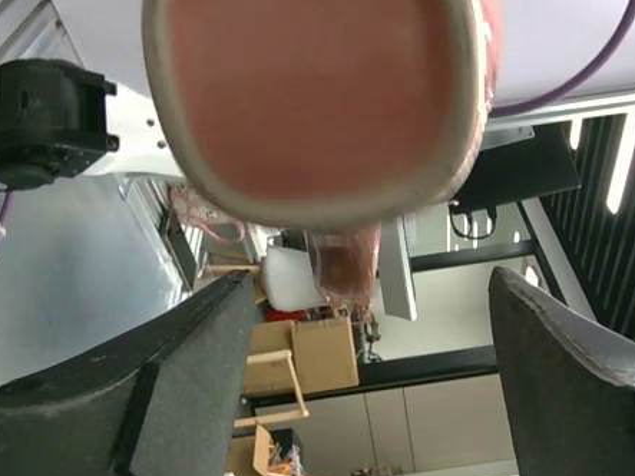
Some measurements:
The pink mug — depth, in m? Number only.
0.07
